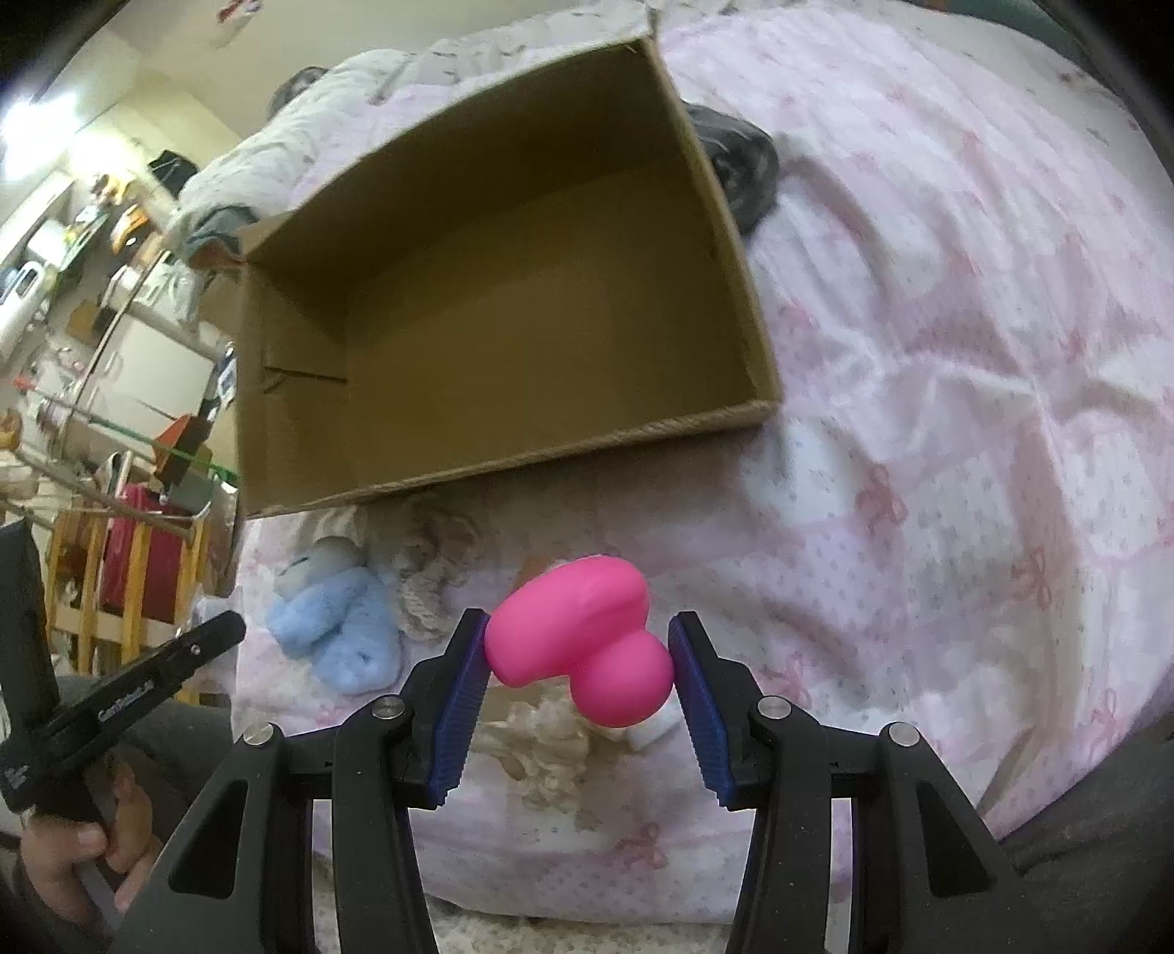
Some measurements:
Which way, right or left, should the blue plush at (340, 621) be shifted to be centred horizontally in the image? Right
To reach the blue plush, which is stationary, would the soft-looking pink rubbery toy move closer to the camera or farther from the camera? Farther
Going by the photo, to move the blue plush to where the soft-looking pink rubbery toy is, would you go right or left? Right
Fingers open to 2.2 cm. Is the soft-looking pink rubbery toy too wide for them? Yes
